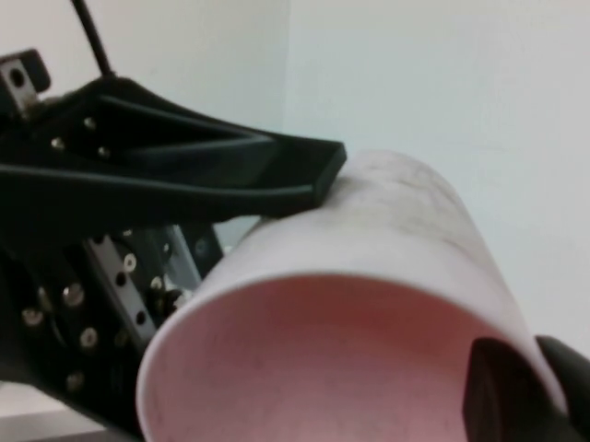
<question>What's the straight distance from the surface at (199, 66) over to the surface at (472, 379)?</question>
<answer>82.0 cm</answer>
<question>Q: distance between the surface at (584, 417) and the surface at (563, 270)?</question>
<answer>54.8 cm</answer>
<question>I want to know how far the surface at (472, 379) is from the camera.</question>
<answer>11.1 cm</answer>
